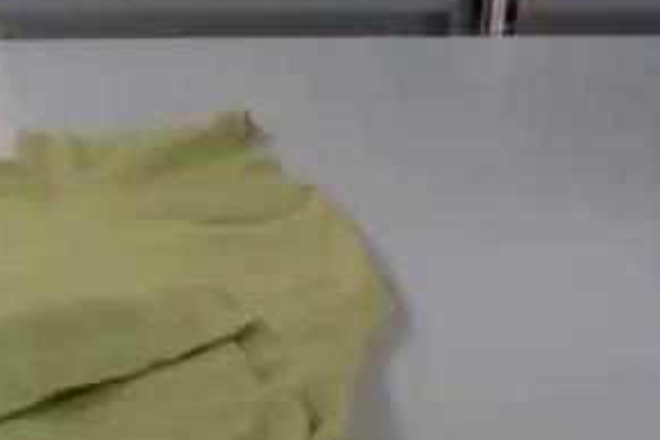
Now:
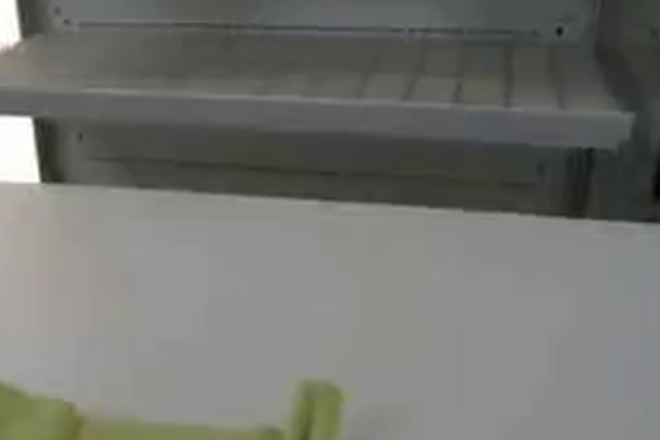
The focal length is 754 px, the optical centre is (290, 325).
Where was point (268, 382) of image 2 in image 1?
[198, 116]
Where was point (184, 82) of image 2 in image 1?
out of view
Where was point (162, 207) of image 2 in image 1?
[117, 46]
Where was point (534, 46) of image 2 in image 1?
out of view
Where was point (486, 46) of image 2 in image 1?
out of view
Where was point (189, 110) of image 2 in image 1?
out of view
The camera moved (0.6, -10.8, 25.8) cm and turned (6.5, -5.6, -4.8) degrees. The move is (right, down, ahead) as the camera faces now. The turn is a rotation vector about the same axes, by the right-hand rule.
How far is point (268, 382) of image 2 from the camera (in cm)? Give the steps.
In image 1: (198, 116)
Lens distortion: small
Without the rotation = (198, 116) rotated by (-6.5, 5.6, 4.8) degrees = (287, 203)
Parallax in y = 203 - 382 = -179 px
Pixels from centre = 203 - 325 = -122 px
Depth = (focal length · move down - pixels from centre · move ahead) / parallax = (754 · (-10.8) - (-122) · 25.8) / (-179) = (-8143.2 - (-3147.6)) / (-179) = -4995.6 / (-179) = 27.9 cm
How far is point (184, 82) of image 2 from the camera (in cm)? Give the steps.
In image 1: out of view, so can't triangulate
Estimated depth ≈ 95.0 cm
